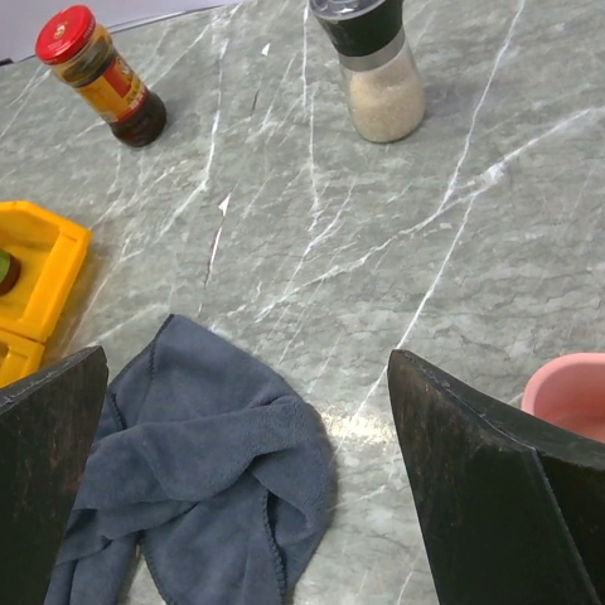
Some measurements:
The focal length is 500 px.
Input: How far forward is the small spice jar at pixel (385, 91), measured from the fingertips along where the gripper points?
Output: About 28.7 cm, forward only.
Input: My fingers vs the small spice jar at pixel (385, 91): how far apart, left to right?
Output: About 9.8 cm to the right, I think.
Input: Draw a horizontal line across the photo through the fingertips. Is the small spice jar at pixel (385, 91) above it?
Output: Yes.
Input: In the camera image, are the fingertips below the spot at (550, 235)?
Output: Yes.
